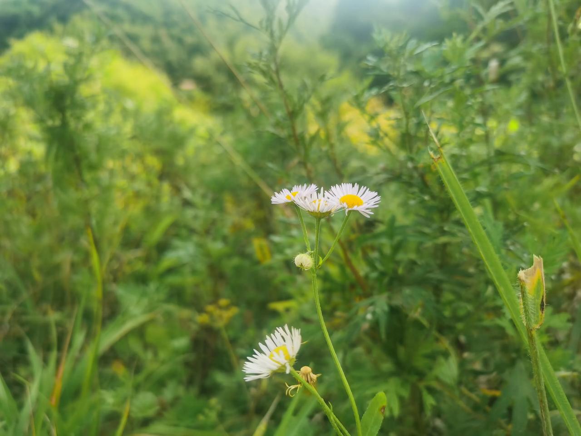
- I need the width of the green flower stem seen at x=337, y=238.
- 0.1 cm
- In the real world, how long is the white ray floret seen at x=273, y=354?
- 1.7 cm
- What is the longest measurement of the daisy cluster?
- 2.7 cm
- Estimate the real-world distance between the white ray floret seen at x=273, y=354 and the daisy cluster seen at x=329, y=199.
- 4.0 cm
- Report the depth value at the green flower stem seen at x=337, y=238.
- 12.4 cm
